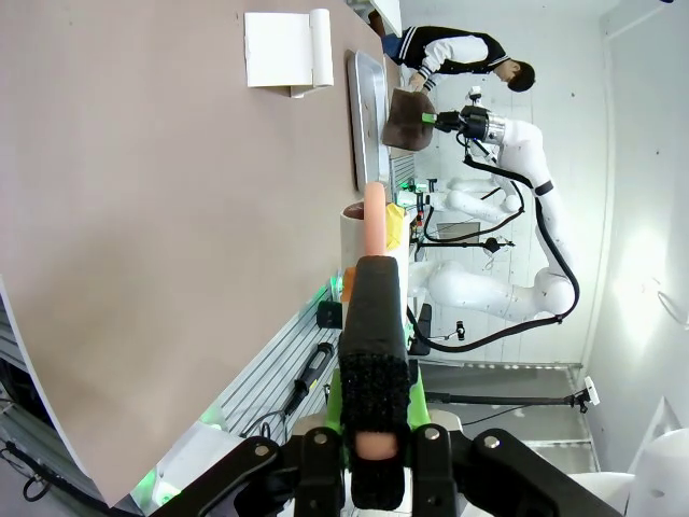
Of the spot at (363,114) and the spot at (275,175), the one with the larger depth is the spot at (363,114).
Measured from the camera, the spot at (377,46) is 108.9cm away.
Seen from the camera, the cloth at (407,119) lies at a depth of 104.1cm.
Looking through the camera, the spot at (483,124) is about 96.8cm away.
The camera sees the spot at (644,354) at a depth of 236.8cm.
From the spot at (363,114) to the cloth at (407,119) it is 18.3cm.
The spot at (453,93) and the spot at (375,106) differ in depth, and the closer of them is the spot at (375,106).
